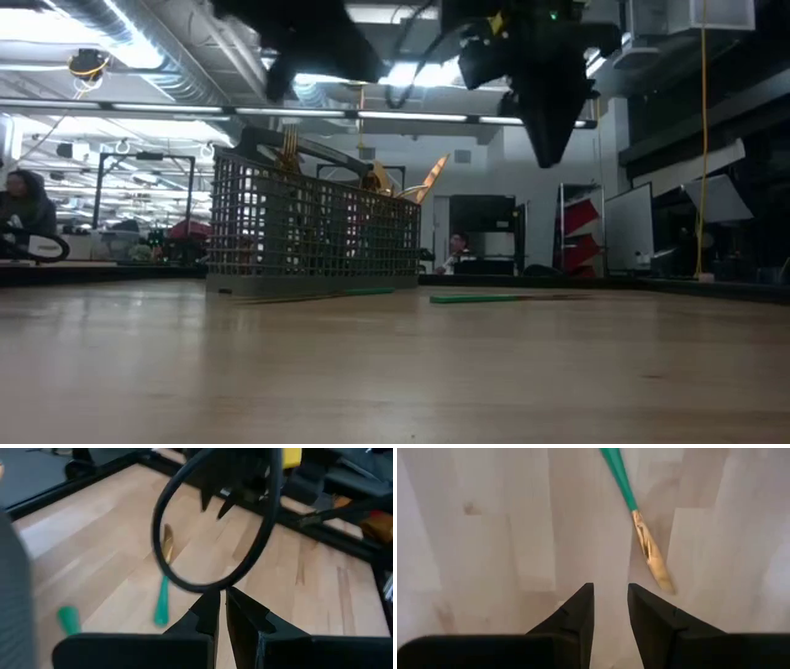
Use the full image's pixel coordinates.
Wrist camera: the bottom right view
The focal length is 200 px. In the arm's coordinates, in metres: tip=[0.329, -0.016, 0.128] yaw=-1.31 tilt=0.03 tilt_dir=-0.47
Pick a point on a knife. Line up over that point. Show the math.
Knife: at (640, 524)
Where the gripper would land: (599, 535)
Gap right in the image ≈ 0.048 m
Gap up in the image ≈ 0.013 m
Image right, in the arm's axes = (cos(yaw), sin(yaw)) = (cos(-1.31), sin(-1.31)) = (0.258, -0.966)
Image up, in the arm's axes = (-sin(yaw), cos(yaw)) = (0.966, 0.258)
Move = gap right * image right + gap up * image up = 0.048 * (0.258, -0.966) + 0.013 * (0.966, 0.258) = (0.025, -0.043) m
New position = tip + move = (0.329, -0.016) + (0.025, -0.043) = (0.354, -0.059) m
Distance to move = sqrt(0.025^2 + (-0.043)^2) = 0.050 m
Lined up already (within 0.02 m)? 0.050 >= 0.02, so no
